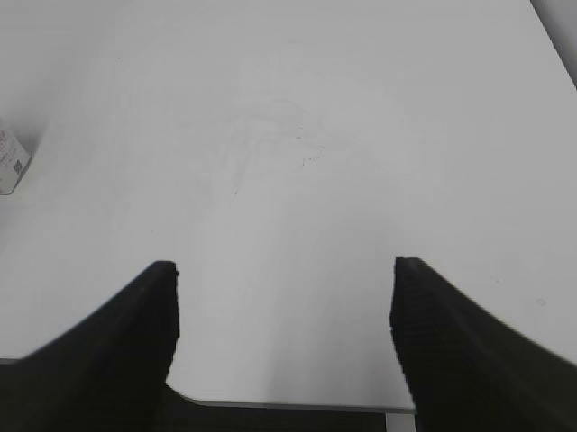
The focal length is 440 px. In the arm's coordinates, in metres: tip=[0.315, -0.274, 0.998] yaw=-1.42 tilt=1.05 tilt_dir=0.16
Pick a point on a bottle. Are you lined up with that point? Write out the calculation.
Bottle: pixel (11, 159)
Going straight down, the gripper lands: below the image
Error right in the image: about -0.264 m
Error up in the image: about 0.240 m
Image right, in the arm's axes = (cos(yaw), sin(yaw)) = (cos(-1.42), sin(-1.42)) = (0.150, -0.989)
Image up, in the arm's axes = (-sin(yaw), cos(yaw)) = (0.989, 0.150)
Move = error right * image right + error up * image up = -0.264 * (0.150, -0.989) + 0.240 * (0.989, 0.150) = (0.198, 0.297) m
New position = tip + move = (0.315, -0.274) + (0.198, 0.297) = (0.513, 0.023) m
Length of the move = sqrt(0.198^2 + 0.297^2) = 0.357 m
Lined up (within 0.02 m)? 0.357 >= 0.02, so no
